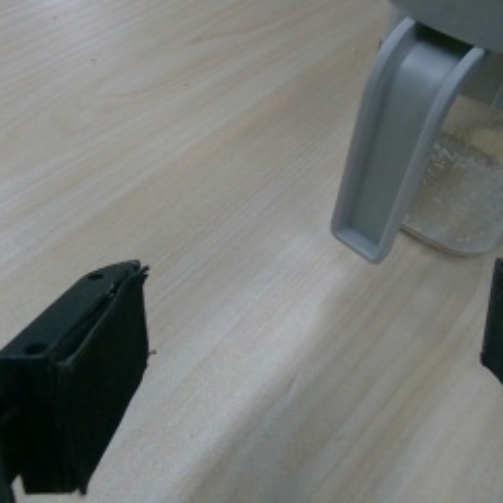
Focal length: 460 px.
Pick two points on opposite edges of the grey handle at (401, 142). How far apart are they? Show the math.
Actual size ~ 2.2 cm
Edges: (357, 121), (429, 156)
Apparent size = sqrt((429 - 357)**2 + (156 - 121)**2) = 80 px
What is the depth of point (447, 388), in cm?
15.3
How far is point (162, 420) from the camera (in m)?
0.144
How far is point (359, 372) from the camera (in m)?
0.155
